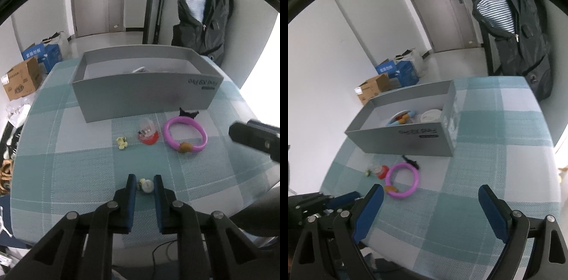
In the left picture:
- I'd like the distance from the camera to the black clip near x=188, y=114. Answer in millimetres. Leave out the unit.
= 159
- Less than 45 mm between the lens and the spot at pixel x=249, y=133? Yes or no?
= no
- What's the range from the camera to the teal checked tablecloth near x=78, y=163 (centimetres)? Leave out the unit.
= 13.3
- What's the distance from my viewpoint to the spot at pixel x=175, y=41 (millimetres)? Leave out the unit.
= 442
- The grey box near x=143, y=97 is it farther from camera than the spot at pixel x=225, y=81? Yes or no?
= no
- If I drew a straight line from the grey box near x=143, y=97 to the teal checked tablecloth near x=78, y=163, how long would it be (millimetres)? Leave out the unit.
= 103
